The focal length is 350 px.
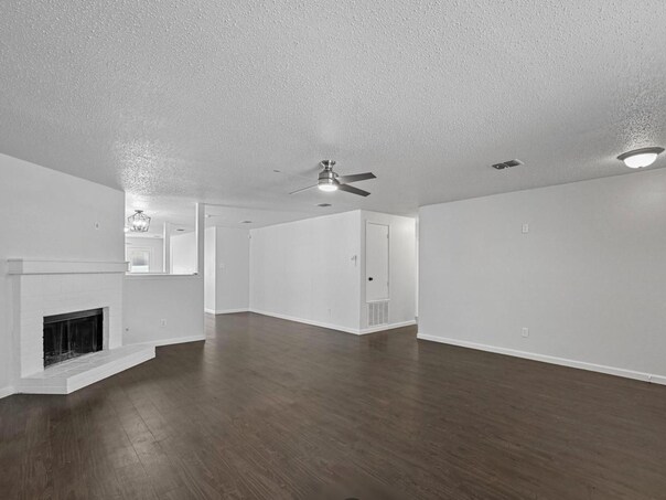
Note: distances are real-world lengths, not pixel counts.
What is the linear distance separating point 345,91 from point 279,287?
7.47m

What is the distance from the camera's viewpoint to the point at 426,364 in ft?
16.0

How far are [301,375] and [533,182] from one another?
4.04 metres

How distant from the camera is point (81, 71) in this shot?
2.03 m

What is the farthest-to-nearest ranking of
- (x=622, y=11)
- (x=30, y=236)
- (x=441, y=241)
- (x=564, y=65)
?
(x=441, y=241)
(x=30, y=236)
(x=564, y=65)
(x=622, y=11)

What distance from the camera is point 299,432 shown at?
2.92 m

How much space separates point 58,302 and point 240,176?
2761 mm

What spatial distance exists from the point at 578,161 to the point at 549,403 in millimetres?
2583

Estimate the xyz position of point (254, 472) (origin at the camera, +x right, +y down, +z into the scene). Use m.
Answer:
(-0.53, 1.50, 2.35)

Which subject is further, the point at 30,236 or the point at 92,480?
the point at 30,236

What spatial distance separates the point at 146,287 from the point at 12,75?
436cm

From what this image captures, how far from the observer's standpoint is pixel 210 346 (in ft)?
19.8

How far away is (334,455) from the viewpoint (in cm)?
256

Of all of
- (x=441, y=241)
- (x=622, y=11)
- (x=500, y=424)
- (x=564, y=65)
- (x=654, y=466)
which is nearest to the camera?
(x=622, y=11)

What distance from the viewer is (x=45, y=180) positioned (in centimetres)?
415

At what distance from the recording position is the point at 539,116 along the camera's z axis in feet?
8.68

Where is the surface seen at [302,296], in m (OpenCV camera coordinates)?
(-0.74, 1.13, 8.53)

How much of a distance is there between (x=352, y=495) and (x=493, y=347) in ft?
13.8

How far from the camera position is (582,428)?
2967mm

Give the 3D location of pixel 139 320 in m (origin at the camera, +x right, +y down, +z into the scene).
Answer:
(-3.23, 1.18, 5.83)

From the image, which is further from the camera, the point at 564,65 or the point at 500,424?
the point at 500,424

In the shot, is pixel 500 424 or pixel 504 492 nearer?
pixel 504 492

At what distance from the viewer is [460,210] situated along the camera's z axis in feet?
19.9
